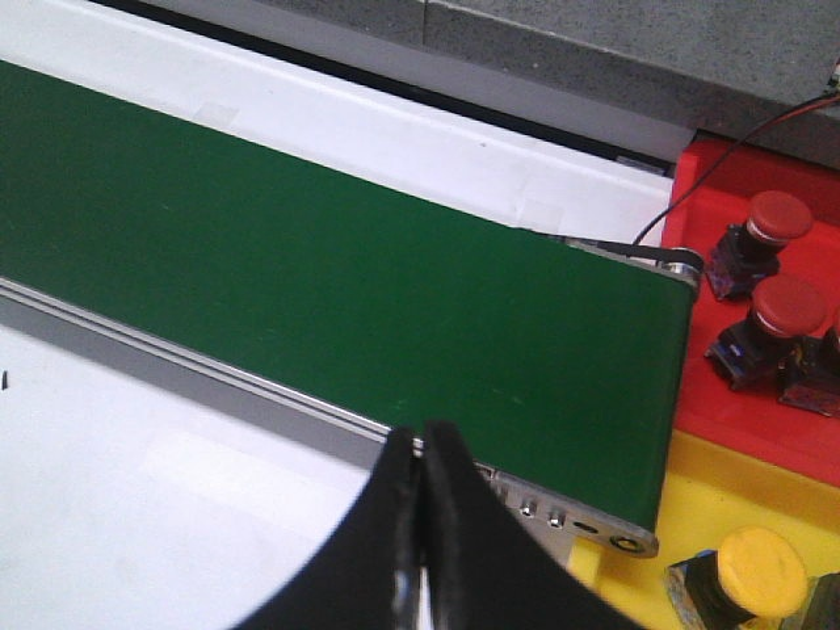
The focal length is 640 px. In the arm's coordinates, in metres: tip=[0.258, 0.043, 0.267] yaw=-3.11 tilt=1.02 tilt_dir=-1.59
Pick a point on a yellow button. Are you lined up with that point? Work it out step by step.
Yellow button: at (764, 571)
Going straight down, the gripper lands: below the picture
Gap right in the picture ≈ 0.156 m
Gap up in the picture ≈ 0.031 m
Picture right, in the arm's axes = (cos(yaw), sin(yaw)) = (cos(-3.11), sin(-3.11)) = (-1.000, -0.032)
Picture up, in the arm's axes = (-sin(yaw), cos(yaw)) = (0.032, -1.000)
Move = gap right × picture right + gap up × picture up = 0.156 × (-1.000, -0.032) + 0.031 × (0.032, -1.000) = (-0.155, -0.036) m
Goal = tip + move = (0.258, 0.043) + (-0.155, -0.036) = (0.103, 0.007) m
Distance to move = √((-0.155)² + (-0.036)²) = 0.159 m
Lined up (within 0.02 m)? 0.159 ≥ 0.02, so no
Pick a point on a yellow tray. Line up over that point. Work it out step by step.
Yellow tray: at (709, 504)
Going straight down, the gripper lands: below the picture
Gap right in the picture ≈ 0.178 m
Gap up in the picture ≈ 0.086 m
Picture right, in the arm's axes = (cos(yaw), sin(yaw)) = (cos(-3.11), sin(-3.11)) = (-1.000, -0.032)
Picture up, in the arm's axes = (-sin(yaw), cos(yaw)) = (0.032, -1.000)
Move = gap right × picture right + gap up × picture up = 0.178 × (-1.000, -0.032) + 0.086 × (0.032, -1.000) = (-0.175, -0.092) m
Goal = tip + move = (0.258, 0.043) + (-0.175, -0.092) = (0.083, -0.049) m
Distance to move = √((-0.175)² + (-0.092)²) = 0.198 m
Lined up already (within 0.02 m)? 0.198 ≥ 0.02, so no
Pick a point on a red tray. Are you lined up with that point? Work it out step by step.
Red tray: at (715, 408)
Going straight down, the gripper lands: below the picture
Gap right in the picture ≈ 0.198 m
Gap up in the picture ≈ 0.146 m
Picture right, in the arm's axes = (cos(yaw), sin(yaw)) = (cos(-3.11), sin(-3.11)) = (-1.000, -0.032)
Picture up, in the arm's axes = (-sin(yaw), cos(yaw)) = (0.032, -1.000)
Move = gap right × picture right + gap up × picture up = 0.198 × (-1.000, -0.032) + 0.146 × (0.032, -1.000) = (-0.193, -0.152) m
Goal = tip + move = (0.258, 0.043) + (-0.193, -0.152) = (0.065, -0.109) m
Distance to move = √((-0.193)² + (-0.152)²) = 0.246 m
Lined up (within 0.02 m)? 0.246 ≥ 0.02, so no
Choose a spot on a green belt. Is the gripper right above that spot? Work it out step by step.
Green belt: at (330, 263)
Going straight down, the gripper lands: below the picture
Gap right in the picture ≈ -0.041 m
Gap up in the picture ≈ 0.195 m
Picture right, in the arm's axes = (cos(yaw), sin(yaw)) = (cos(-3.11), sin(-3.11)) = (-1.000, -0.032)
Picture up, in the arm's axes = (-sin(yaw), cos(yaw)) = (0.032, -1.000)
Move = gap right × picture right + gap up × picture up = -0.041 × (-1.000, -0.032) + 0.195 × (0.032, -1.000) = (0.047, -0.194) m
Goal = tip + move = (0.258, 0.043) + (0.047, -0.194) = (0.305, -0.151) m
Distance to move = √(0.047² + (-0.194)²) = 0.200 m
Lined up (within 0.02 m)? 0.200 ≥ 0.02, so no
